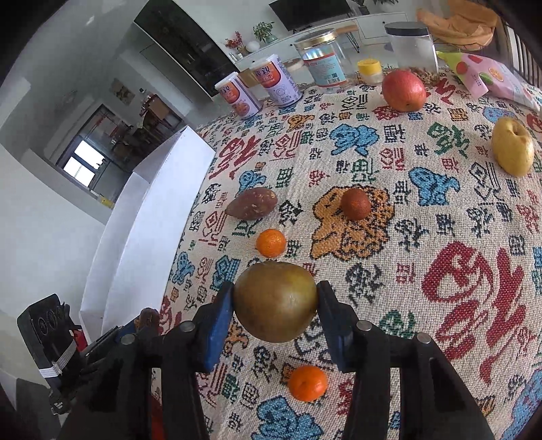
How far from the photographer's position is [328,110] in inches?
12.47

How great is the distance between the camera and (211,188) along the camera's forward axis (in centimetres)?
38.6

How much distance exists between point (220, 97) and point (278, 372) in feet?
11.77

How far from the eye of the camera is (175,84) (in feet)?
10.59

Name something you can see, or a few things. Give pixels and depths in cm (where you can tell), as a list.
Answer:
- pink snack bag [488,76]
- small yellow-capped container [370,69]: 26.2 cm
- black lid [407,29]
- olive-brown round fruit [275,301]: 10.0 cm
- woven tablecloth [390,176]: 20.2 cm

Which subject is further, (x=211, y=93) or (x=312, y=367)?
(x=211, y=93)

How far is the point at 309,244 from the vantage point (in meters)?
0.22

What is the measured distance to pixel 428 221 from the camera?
15.9 cm

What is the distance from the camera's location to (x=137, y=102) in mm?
3241

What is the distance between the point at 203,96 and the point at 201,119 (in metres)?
1.44

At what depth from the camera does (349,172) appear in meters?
0.23

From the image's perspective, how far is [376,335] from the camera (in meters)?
0.07

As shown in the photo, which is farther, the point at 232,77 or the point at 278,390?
the point at 232,77

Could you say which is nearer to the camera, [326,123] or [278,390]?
[278,390]

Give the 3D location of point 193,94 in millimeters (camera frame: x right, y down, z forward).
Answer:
(-1716, -2950, 3477)

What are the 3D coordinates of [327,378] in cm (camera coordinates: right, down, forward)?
(4.6, 12.7, 14.6)

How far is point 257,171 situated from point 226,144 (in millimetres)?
177

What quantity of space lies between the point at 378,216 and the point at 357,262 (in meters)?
0.05
